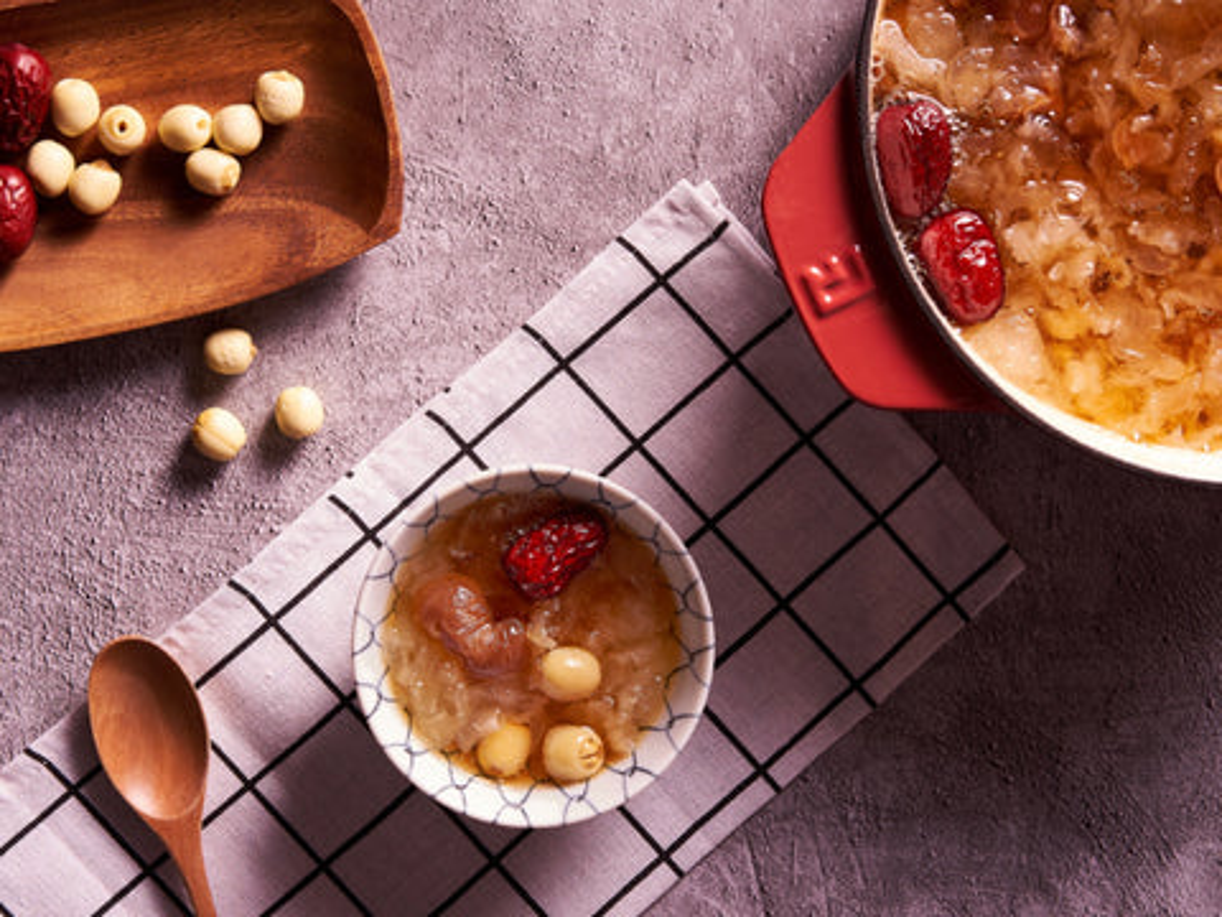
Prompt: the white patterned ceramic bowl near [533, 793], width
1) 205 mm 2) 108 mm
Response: 2) 108 mm

